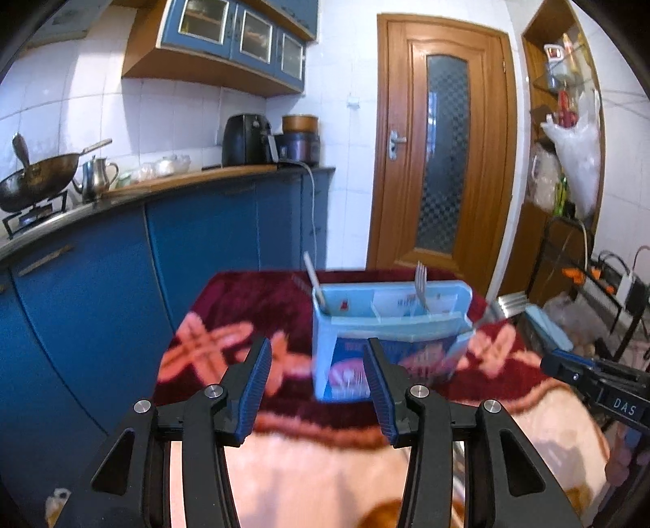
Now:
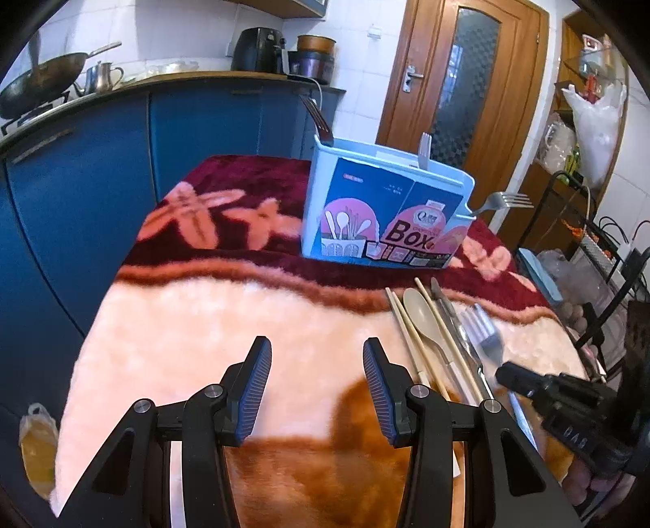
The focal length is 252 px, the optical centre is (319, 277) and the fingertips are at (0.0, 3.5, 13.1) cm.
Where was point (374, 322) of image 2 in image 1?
[384, 455]
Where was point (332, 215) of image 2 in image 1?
[339, 373]
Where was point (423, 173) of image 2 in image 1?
[419, 323]
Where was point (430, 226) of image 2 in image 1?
[431, 363]
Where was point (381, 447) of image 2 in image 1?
out of view
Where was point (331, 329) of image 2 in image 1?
[347, 470]
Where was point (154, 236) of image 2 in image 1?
[174, 379]
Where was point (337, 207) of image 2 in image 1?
[342, 367]
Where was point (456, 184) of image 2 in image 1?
[453, 319]
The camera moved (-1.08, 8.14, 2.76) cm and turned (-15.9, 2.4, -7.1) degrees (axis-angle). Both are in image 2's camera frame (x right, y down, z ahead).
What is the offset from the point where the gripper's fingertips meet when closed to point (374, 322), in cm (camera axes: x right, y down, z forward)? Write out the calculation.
In image 1: (384, 455)
Lens distortion: too large to triangulate
Depth by eye ~ 20.5 cm
Right of the camera = (x - centre x) * depth / focal length = (374 - 319) * 20.5 / 252 = 4.5 cm
Down from the camera = (y - centre y) * depth / focal length = (322 - 277) * 20.5 / 252 = 3.7 cm
Offset = (right, down, depth) - fingertips = (4.5, 3.7, 20.5) - (0.0, 3.5, 13.1) = (4.5, 0.2, 7.4) cm
Would closing now pinch that exact spot? no
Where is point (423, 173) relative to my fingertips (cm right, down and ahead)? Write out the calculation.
In image 1: (419, 323)
Lens distortion: too large to triangulate
Depth by eye ~ 18.9 cm
Right of the camera ~ 8.8 cm
Down from the camera ~ -8.9 cm
Offset = (right, down, depth) - fingertips = (8.8, -8.9, 18.9) - (0.0, 3.5, 13.1) = (8.8, -12.4, 5.8) cm
Would closing now pinch that exact spot? no
